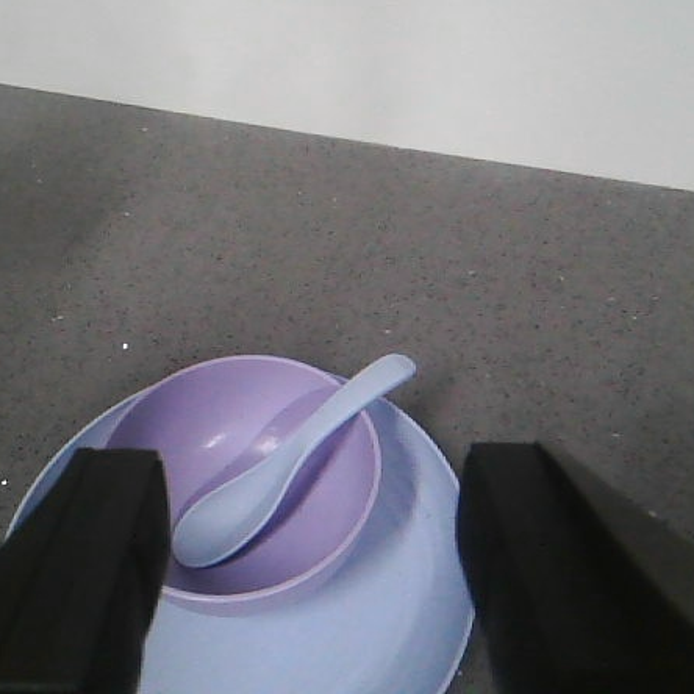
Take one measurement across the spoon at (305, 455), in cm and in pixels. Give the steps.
Physical span ≈ 15.1 cm
Endpoints: (176, 560), (416, 367)
Span in pixels = sqrt((416 - 176)^2 + (560 - 367)^2) = 308 px
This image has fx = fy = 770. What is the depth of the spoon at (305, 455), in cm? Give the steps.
Depth = focal length * physical span / span in pixels = 770 * 15.1 / 308 = 37.8 cm
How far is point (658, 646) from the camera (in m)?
0.07
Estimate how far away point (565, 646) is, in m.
0.08
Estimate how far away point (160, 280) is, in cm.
55.3
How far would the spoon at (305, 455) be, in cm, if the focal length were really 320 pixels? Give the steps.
Depth = focal length * physical span / span in pixels = 320 * 15.1 / 308 = 15.7 cm
